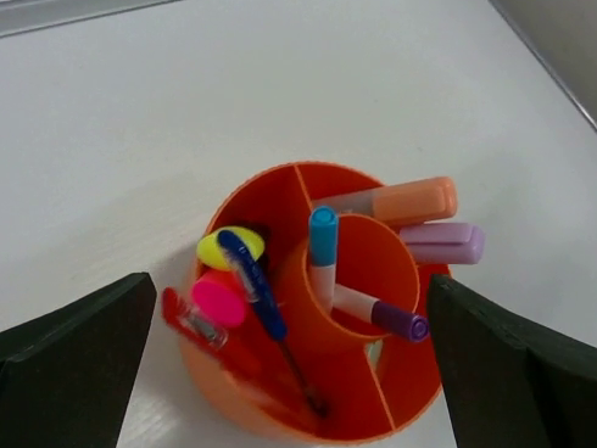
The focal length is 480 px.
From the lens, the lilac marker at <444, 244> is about 25 cm away.
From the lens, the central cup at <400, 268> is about 24 cm away.
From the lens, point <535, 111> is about 54 cm away.
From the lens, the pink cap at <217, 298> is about 20 cm away.
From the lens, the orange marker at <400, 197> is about 26 cm away.
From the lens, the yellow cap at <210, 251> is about 21 cm away.
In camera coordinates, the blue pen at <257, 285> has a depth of 21 cm.
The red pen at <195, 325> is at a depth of 19 cm.
